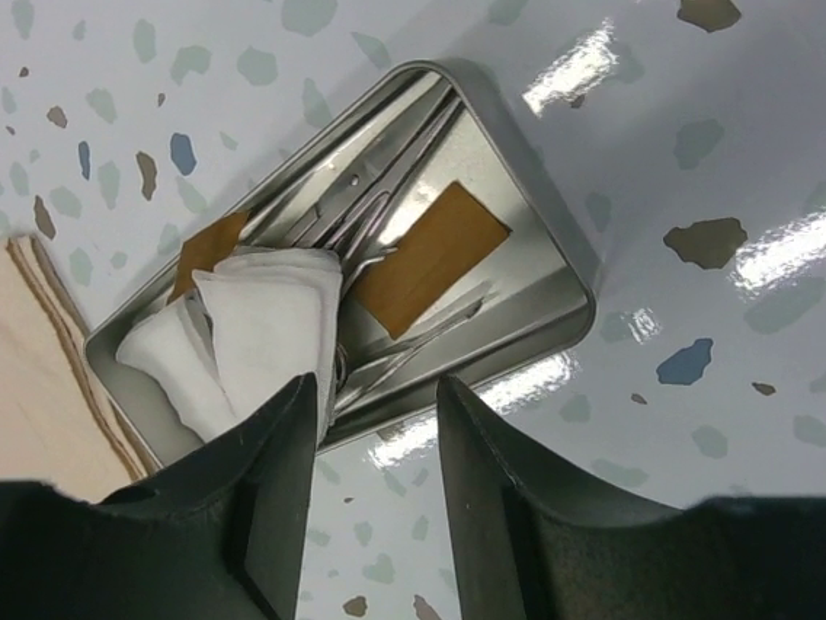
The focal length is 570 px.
(1) Given the gripper's current pointing direction, how far ahead of the fingertips is the brown tag at (458, 232)? Answer in centimetres.
Solution: 5.8
(2) tcp to the fabric at (6, 402) along the approach axis, how far
Answer in centimetres.
Solution: 9.5
(3) Identify whether the fabric at (6, 402) is left or right of the gripper in the image.
Solution: left
(4) Give the lateral move that would center the gripper on the brown tag at (458, 232). Answer in centimetres. Use signs: + is left.
Solution: -2.6
